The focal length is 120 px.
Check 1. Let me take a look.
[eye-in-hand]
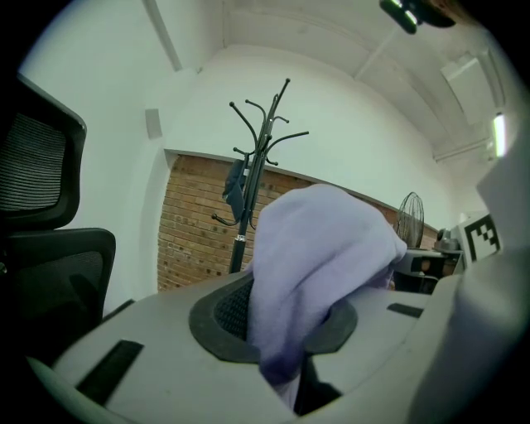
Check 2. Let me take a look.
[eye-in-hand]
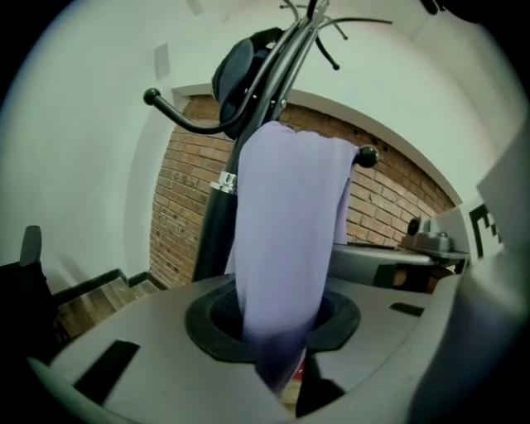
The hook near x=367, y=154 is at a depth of 10.4 centimetres.
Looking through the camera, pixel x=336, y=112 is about 41.1 centimetres away.
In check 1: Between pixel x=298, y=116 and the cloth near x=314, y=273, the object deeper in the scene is pixel x=298, y=116.
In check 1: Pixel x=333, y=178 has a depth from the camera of 84.2 centimetres.
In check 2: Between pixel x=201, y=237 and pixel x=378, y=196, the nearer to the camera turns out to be pixel x=201, y=237.
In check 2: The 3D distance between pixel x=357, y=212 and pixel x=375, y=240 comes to 17.9 centimetres.
